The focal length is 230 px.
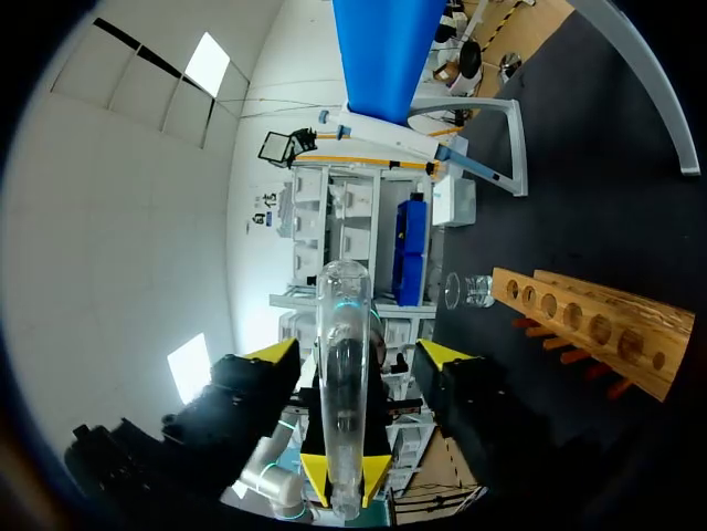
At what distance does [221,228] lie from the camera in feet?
7.601

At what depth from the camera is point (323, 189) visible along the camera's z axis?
70.54 inches

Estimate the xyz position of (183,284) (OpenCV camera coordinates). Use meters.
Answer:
(-1.645, 0.238, 1.742)

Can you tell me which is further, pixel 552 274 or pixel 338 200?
pixel 338 200

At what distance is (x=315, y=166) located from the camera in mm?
1777

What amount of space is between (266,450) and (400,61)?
845 millimetres

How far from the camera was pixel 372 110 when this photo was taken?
22.5 cm

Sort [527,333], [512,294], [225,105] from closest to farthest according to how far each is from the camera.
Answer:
[527,333], [512,294], [225,105]

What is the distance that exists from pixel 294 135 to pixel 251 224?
1149 millimetres

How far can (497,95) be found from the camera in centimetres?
29.9

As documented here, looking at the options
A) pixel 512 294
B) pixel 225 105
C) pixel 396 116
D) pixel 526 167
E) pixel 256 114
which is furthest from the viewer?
pixel 256 114

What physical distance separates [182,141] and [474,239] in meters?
2.293

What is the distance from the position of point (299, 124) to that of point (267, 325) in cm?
234.9

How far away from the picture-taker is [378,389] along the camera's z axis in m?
0.183

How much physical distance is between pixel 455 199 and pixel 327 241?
1.812 meters

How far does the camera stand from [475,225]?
0.462m

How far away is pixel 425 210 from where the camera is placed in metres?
1.731

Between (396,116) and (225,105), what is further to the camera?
(225,105)

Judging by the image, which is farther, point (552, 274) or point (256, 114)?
point (256, 114)

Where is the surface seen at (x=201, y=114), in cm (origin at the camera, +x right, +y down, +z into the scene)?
(-153.6, -142.1, 156.3)

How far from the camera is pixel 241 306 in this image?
2539mm

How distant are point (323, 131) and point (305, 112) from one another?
1.140ft

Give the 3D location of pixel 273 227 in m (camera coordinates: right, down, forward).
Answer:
(-0.918, -0.349, 2.392)
